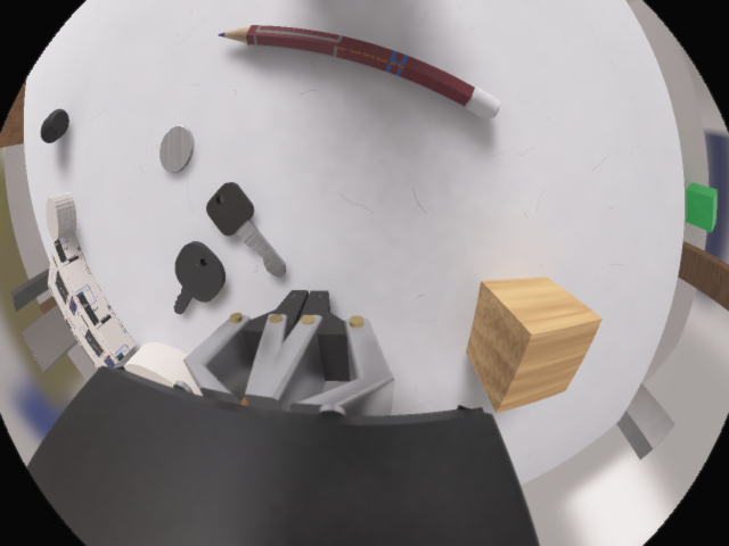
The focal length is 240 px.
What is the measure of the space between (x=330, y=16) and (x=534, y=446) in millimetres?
393

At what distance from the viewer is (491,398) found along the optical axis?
82 millimetres

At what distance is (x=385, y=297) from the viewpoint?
0.101 metres

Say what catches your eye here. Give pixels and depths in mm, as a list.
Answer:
- coin (177, 149): 72 mm
- key (197, 274): 93 mm
- box (100, 308): 96 mm
- pencil (371, 58): 58 mm
- block (527, 339): 63 mm

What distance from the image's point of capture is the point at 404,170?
0.268ft

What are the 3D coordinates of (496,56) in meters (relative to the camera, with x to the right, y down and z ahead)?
(0.054, -0.089, 0.060)

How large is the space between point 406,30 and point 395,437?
0.396 feet

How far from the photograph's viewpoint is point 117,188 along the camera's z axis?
77mm

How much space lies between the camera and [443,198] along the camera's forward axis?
85 millimetres

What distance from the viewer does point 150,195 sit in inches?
3.17

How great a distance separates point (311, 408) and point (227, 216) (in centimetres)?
7.7

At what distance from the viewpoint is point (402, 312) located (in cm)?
10.4

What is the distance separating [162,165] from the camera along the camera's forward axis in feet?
0.243

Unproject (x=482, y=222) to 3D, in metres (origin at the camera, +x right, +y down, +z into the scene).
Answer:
(0.048, -0.020, 0.089)
